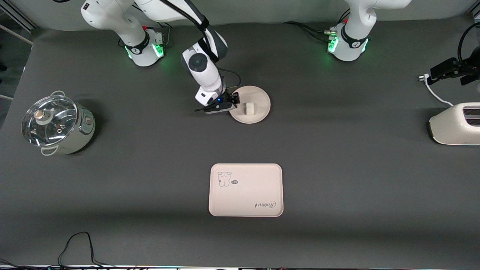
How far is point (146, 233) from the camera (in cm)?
98.4
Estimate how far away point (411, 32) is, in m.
1.276
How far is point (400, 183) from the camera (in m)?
1.004
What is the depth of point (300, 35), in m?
1.293
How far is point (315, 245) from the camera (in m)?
0.942
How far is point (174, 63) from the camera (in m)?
1.265
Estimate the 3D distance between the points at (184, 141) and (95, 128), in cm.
42.8
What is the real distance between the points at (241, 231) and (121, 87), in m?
0.900
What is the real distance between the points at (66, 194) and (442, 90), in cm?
175.9
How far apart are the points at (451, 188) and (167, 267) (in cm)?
117.2
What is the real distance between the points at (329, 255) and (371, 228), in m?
0.196
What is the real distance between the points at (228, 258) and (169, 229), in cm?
26.5
